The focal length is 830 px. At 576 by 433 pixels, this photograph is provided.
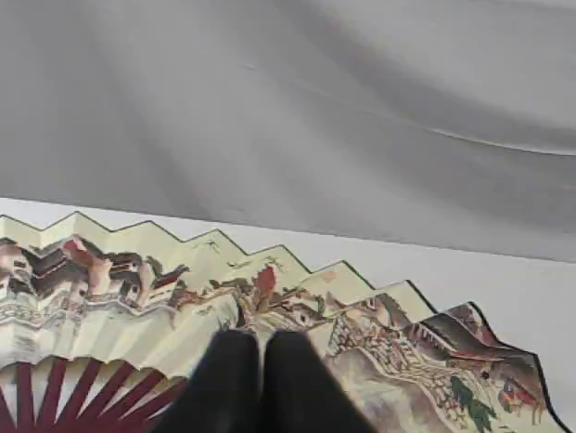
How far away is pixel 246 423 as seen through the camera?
9.0 cm

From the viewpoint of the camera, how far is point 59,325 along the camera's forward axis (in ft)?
1.654

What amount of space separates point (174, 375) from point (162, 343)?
34mm

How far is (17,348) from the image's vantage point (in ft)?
1.562

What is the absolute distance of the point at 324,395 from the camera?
95 mm

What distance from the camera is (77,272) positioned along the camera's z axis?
0.561 m

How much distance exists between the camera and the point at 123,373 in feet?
1.534

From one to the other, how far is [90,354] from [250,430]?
0.410m

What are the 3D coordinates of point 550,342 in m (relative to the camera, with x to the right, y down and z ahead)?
(0.183, 0.088, 0.591)

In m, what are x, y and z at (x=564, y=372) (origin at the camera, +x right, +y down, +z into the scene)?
(0.181, 0.102, 0.557)

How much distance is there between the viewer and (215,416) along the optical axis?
0.089 metres

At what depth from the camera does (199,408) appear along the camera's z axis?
0.091 m

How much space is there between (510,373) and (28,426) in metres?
0.292

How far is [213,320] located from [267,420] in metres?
0.442

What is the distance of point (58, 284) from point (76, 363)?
0.089 metres

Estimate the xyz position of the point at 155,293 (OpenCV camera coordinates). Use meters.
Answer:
(-0.089, 0.051, 0.554)

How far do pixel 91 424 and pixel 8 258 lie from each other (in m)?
0.188

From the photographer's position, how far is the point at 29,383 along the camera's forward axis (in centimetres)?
44.8
